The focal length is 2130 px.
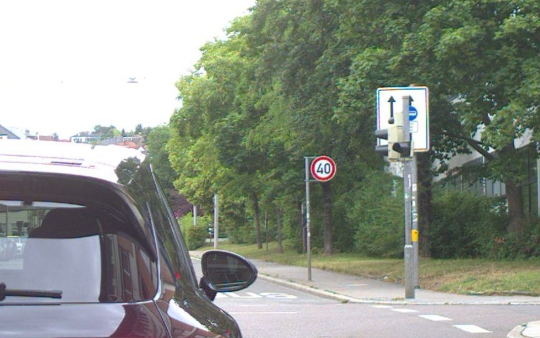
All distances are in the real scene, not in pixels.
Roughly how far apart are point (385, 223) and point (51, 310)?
66686mm

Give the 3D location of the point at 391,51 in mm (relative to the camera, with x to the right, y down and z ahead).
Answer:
(2497, -2399, 43900)

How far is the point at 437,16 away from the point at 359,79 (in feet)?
26.5

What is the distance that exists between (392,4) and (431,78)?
73.6 inches

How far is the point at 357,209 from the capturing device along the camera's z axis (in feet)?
251

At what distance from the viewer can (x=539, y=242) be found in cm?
5159

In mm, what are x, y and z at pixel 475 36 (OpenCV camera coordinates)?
(3899, -2491, 40742)

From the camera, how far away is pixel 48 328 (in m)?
5.35

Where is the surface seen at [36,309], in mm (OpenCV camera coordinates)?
(-600, 359, 5434)

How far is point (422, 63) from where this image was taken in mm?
43944

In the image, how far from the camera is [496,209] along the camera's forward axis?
2444 inches

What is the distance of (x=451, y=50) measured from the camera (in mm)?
42942

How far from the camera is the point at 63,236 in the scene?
5.39 meters

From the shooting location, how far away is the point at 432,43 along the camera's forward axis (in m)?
43.2

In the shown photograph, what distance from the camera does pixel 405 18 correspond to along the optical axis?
44.1 m
